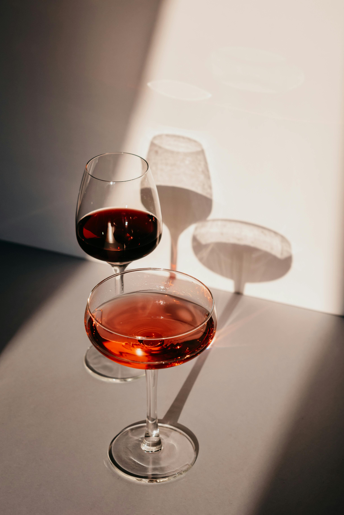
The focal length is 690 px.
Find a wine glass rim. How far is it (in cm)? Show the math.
Position in the image: (146, 337)
Edges: (87, 304), (214, 306)
Size in the image = √((214 − 87)² + (306 − 304)²) = 127 px
Physical size ≈ 10.3 cm
Distance from the camera = focal length × physical size / size in the image = 690 × 10.3 / 127 = 56.0 cm
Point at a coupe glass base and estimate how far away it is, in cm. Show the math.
Position in the image: (152, 461)
Edges: (108, 453), (195, 455)
Size in the image = √((195 − 108)² + (455 − 453)²) = 87 px
Physical size ≈ 8.1 cm
Distance from the camera = focal length × physical size / size in the image = 690 × 8.1 / 87 = 64.2 cm
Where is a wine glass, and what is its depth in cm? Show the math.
Position in the image: (117, 228)
Edges: (111, 381), (120, 152)
Size in the image = √((120 − 111)² + (381 − 152)²) = 229 px
Physical size ≈ 23.2 cm
Distance from the camera = focal length × physical size / size in the image = 690 × 23.2 / 229 = 69.9 cm
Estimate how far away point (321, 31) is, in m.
0.677
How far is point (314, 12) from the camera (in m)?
0.672
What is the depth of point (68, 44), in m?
0.769
